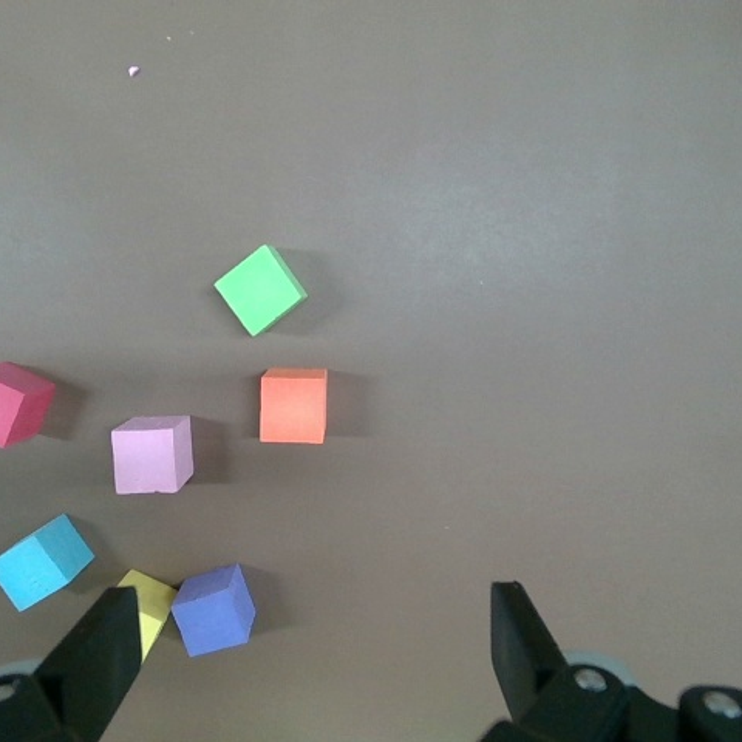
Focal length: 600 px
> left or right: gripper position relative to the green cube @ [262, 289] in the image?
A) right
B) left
A) right
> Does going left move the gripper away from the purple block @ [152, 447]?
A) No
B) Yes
A) No
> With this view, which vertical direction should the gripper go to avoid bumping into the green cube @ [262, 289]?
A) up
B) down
B) down
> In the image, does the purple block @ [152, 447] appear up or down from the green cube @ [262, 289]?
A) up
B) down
B) down
